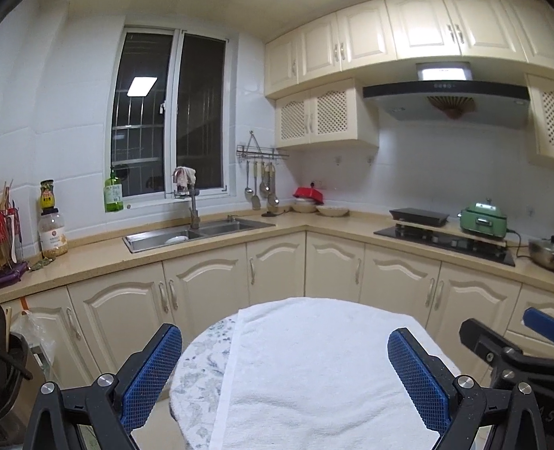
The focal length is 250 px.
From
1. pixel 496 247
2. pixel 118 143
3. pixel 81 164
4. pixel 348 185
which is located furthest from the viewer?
pixel 348 185

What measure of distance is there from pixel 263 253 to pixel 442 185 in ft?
4.323

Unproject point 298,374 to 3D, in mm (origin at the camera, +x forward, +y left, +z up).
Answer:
(373, -34, -250)

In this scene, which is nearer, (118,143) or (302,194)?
(118,143)

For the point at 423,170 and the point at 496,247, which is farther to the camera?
the point at 423,170

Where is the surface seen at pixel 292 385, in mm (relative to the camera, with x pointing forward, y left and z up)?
(349, -24, -255)

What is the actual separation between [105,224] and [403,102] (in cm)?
205.2

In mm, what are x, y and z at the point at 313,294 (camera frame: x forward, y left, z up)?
(1719, -258, -484)

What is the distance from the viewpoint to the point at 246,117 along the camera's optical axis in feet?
6.747

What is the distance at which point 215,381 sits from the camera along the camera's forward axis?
14.18 inches

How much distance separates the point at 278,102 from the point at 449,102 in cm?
148.4

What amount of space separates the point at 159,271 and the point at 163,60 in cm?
165.6

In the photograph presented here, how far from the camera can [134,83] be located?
1.465 meters

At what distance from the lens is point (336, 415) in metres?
0.280

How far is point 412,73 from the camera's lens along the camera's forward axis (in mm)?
1282

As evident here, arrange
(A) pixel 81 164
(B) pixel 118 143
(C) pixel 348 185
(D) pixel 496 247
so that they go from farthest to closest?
(C) pixel 348 185 → (B) pixel 118 143 → (A) pixel 81 164 → (D) pixel 496 247

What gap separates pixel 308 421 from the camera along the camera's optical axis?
0.274m

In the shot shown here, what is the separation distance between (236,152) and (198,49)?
1.038 meters

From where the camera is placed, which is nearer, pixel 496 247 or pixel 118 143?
pixel 496 247

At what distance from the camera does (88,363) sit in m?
0.868

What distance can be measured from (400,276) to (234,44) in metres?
2.314

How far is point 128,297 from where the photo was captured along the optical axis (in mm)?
1021

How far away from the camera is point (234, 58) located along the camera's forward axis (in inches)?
75.38
